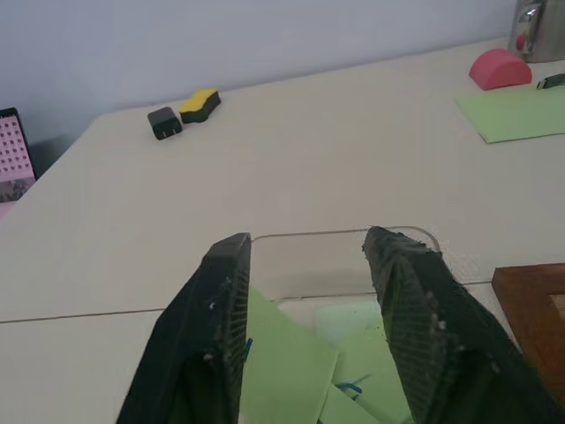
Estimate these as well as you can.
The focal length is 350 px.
How far does the spot at pixel [300, 333] sit from the spot at pixel [415, 283]? Answer in a sentence. The 3D distance between the spot at pixel [415, 283] and the spot at pixel [300, 333] comes to 12.8 cm.
I want to know how far the spot at pixel [526, 351] is from the camera. Answer in a sentence. The spot at pixel [526, 351] sits 16.8 cm from the camera.
Where along the depth axis is the spot at pixel [380, 247], counting from the camera? Answer in a sentence. From where the picture was taken, the spot at pixel [380, 247] is about 8.8 cm away.
Who is nearer to the camera, the spot at pixel [300, 333] or the spot at pixel [207, 260]? Answer in a sentence. The spot at pixel [300, 333] and the spot at pixel [207, 260] differ in depth, and the closer of them is the spot at pixel [207, 260].
quick check: the spot at pixel [415, 283] or the spot at pixel [548, 41] closer to cam? Answer in a sentence. When the spot at pixel [415, 283] and the spot at pixel [548, 41] are compared by distance to the camera, the closer is the spot at pixel [415, 283].
